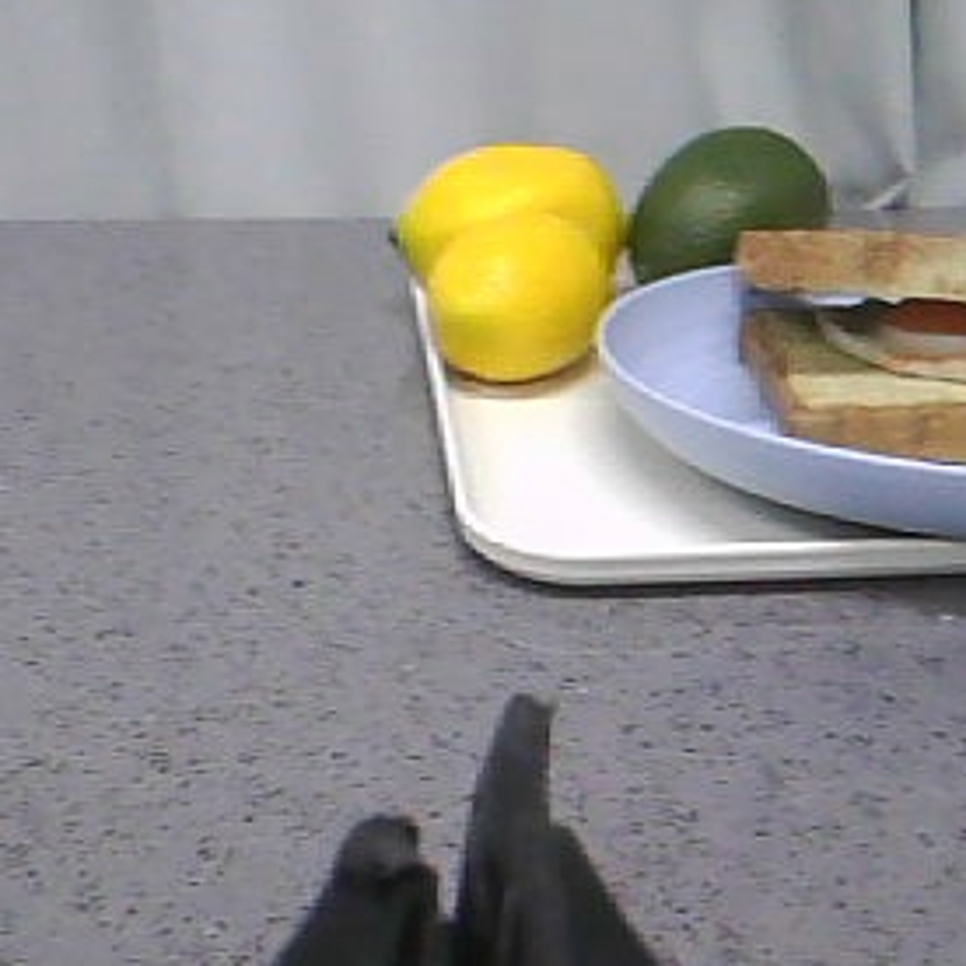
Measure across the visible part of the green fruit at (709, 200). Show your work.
Real span ≈ 7.2 cm
Edge pixels: (633, 229), (813, 161)
Apparent span = √((813 − 633)² + (229 − 161)²) = 192 px
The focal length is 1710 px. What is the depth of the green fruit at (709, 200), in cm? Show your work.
Distance from the camera = focal length × real span / apparent span = 1710 × 7.2 / 192 = 64.1 cm
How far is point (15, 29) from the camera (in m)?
0.73
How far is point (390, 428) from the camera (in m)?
0.57
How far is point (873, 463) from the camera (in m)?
0.45
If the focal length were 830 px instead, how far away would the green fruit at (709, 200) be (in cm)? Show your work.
Distance from the camera = focal length × real span / apparent span = 830 × 7.2 / 192 = 31.1 cm
